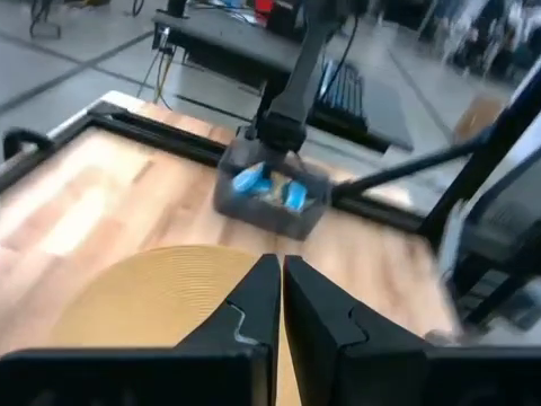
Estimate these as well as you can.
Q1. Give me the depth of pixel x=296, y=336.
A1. 8.6 cm.

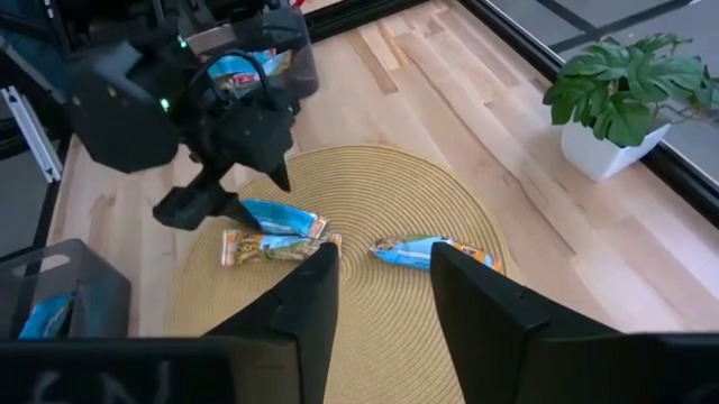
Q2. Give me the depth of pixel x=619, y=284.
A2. 33.0 cm.

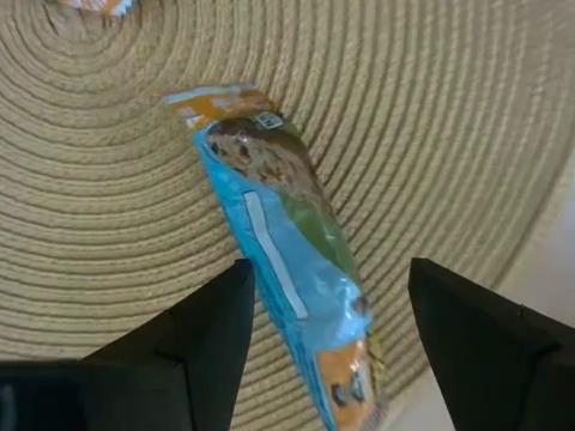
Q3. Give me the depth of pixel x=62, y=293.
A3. 13.5 cm.

